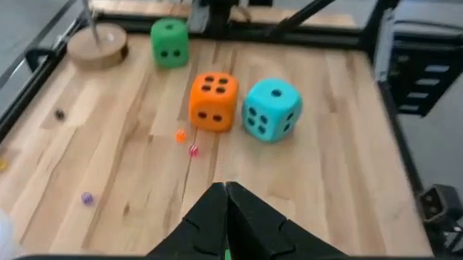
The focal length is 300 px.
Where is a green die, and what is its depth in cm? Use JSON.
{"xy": [170, 41], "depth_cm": 63.7}
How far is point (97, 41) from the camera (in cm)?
69.3
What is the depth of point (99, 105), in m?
0.610
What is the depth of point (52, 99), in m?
0.625
